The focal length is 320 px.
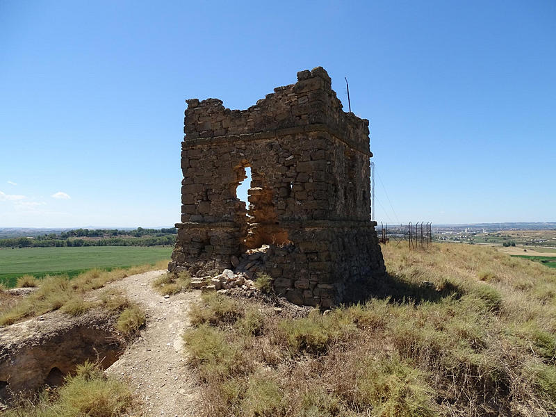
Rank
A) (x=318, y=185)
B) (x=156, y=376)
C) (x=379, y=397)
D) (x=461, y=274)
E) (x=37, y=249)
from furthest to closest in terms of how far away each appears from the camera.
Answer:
(x=37, y=249) → (x=461, y=274) → (x=318, y=185) → (x=156, y=376) → (x=379, y=397)

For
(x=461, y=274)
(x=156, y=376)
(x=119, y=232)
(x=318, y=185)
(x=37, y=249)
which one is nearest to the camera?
(x=156, y=376)

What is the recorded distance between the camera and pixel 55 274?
1450 centimetres

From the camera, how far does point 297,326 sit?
241 inches

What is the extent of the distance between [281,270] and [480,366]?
14.7 feet

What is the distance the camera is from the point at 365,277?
9.46m

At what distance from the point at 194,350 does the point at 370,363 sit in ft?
9.72

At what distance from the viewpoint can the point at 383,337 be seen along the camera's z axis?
5.73 m

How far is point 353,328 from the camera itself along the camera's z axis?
601cm

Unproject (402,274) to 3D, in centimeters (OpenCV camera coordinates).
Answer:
(421, 224, 1093)

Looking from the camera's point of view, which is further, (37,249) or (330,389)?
(37,249)

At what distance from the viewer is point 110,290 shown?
8930mm

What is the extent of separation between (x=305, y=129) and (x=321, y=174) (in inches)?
47.5

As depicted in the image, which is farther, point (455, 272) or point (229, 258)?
point (455, 272)

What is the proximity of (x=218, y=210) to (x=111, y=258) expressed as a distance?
18182 millimetres

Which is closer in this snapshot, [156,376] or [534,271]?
[156,376]

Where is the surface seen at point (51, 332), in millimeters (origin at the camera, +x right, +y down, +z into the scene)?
(-4732, 2587, 6750)

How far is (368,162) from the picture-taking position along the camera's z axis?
471 inches

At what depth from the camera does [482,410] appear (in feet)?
14.6

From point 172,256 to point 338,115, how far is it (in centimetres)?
670

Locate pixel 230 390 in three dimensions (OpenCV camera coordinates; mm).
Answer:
(-672, 2564, 4566)

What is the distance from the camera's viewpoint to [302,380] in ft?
15.5

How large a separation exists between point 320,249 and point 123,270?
8402 millimetres
